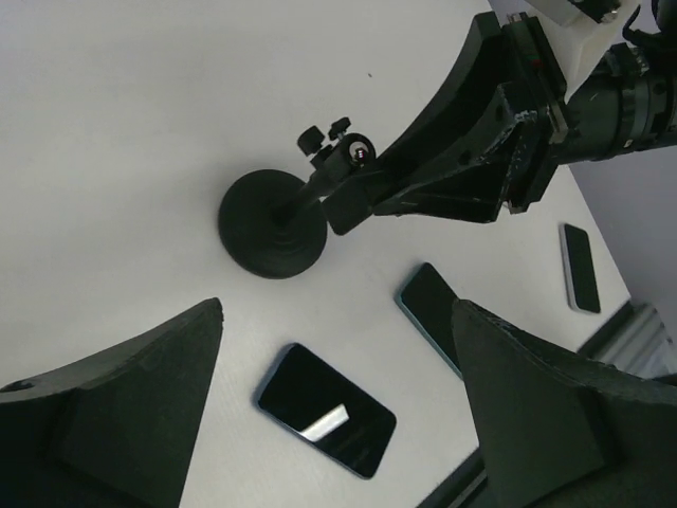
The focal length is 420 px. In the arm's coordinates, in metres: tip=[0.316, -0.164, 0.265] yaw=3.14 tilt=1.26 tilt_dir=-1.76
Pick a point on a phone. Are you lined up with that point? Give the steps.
Phone: pixel (304, 394)
Where the gripper would land if lowered straight down: (194, 362)
Gap right in the image ≈ 0.101 m
Gap up in the image ≈ -0.025 m
Image right, in the arm's axes = (cos(yaw), sin(yaw)) = (cos(3.14), sin(3.14)) = (-1.000, 0.002)
Image up, in the arm's axes = (-sin(yaw), cos(yaw)) = (-0.002, -1.000)
Move = gap right * image right + gap up * image up = 0.101 * (-1.000, 0.002) + (-0.025) * (-0.002, -1.000) = (-0.101, 0.025) m
Target = tip + move = (0.316, -0.164) + (-0.101, 0.025) = (0.215, -0.139) m
Length of the move = sqrt((-0.101)^2 + 0.025^2) = 0.104 m
Lined up (within 0.02 m)? 0.104 >= 0.02, so no
